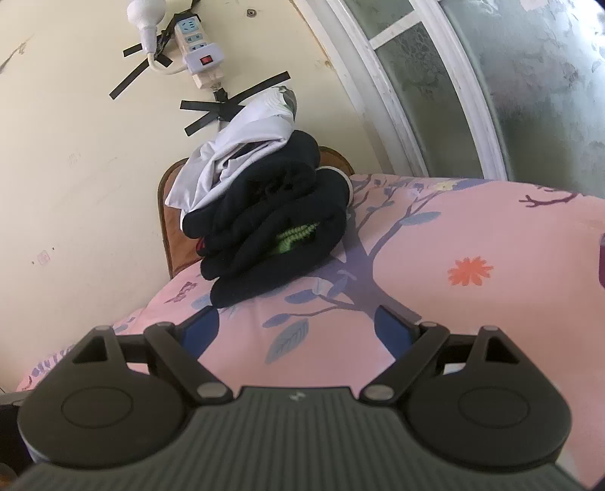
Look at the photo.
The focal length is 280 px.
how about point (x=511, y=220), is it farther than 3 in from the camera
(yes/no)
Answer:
yes
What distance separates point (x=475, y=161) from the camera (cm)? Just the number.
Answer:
36.2
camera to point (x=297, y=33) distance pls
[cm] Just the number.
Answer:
39.9
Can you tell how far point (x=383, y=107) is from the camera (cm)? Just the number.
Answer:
46.3
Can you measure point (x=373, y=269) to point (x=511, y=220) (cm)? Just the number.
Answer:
12.2
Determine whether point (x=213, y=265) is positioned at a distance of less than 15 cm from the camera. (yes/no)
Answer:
no
